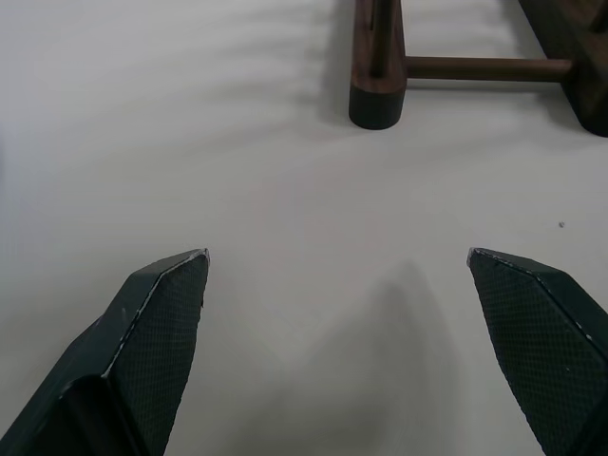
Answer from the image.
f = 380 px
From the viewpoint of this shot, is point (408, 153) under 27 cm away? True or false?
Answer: true
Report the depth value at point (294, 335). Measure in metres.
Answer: Around 0.115 m.
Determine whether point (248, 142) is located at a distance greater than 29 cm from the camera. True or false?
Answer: false
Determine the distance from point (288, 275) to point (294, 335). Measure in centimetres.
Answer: That's roughly 2.1 cm.
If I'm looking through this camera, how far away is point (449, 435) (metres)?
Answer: Roughly 0.097 m from the viewpoint.
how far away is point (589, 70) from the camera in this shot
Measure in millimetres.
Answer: Depth: 161 mm.
